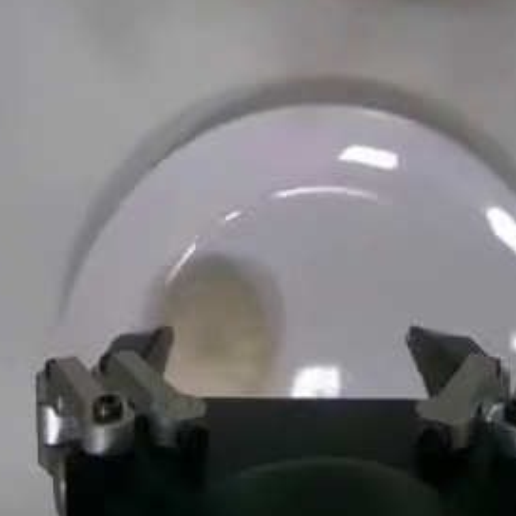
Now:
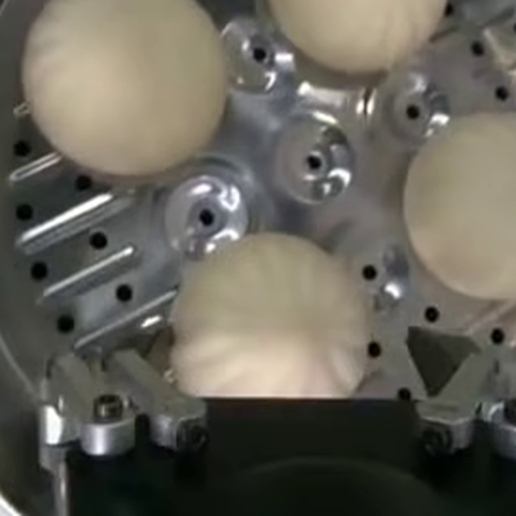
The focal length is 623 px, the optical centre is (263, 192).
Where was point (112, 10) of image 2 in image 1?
out of view
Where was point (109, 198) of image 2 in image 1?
out of view
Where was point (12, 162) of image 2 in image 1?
out of view
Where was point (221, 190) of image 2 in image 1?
out of view
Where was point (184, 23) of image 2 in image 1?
out of view
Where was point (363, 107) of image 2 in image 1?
out of view
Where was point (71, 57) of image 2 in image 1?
out of view
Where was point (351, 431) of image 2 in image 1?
on the gripper
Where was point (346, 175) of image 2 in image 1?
out of view
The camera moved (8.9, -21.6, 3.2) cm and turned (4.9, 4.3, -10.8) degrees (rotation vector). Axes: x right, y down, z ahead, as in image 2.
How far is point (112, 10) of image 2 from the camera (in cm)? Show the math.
Match in image 1: out of view, so can't triangulate
Estimated depth ~ 20.6 cm
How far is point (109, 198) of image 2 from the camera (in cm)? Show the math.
Match in image 1: out of view, so can't triangulate
Estimated depth ~ 24.7 cm
